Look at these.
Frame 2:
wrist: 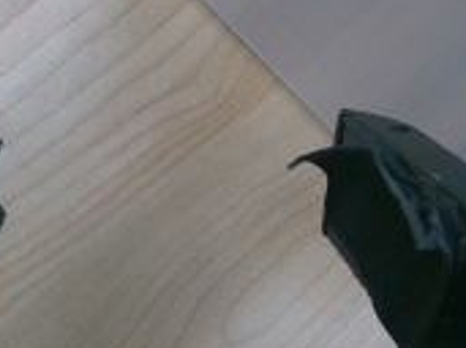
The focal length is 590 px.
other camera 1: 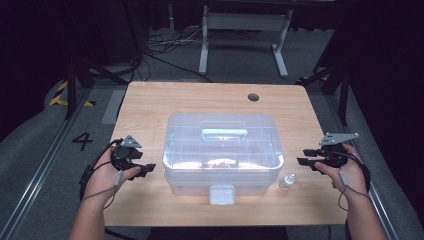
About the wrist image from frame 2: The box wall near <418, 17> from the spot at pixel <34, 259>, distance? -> Approximately 14 centimeters.
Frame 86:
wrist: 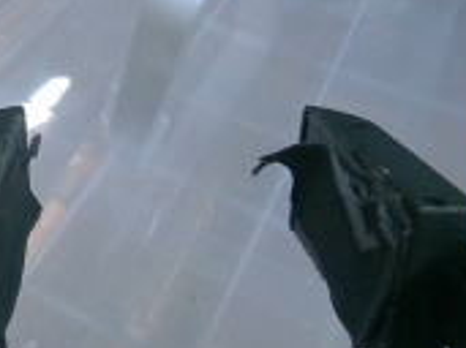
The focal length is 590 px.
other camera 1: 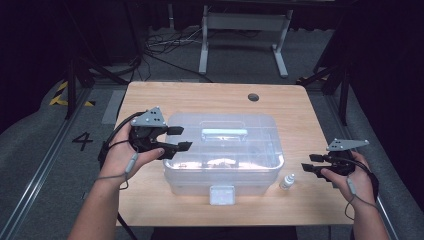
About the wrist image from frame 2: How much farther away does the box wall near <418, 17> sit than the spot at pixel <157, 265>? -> Around 4 centimeters, I think.
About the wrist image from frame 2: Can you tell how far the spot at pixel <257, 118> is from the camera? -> Roughly 18 centimeters from the viewpoint.
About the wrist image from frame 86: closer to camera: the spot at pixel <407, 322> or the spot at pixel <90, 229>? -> Pretty sure it's the spot at pixel <407, 322>.
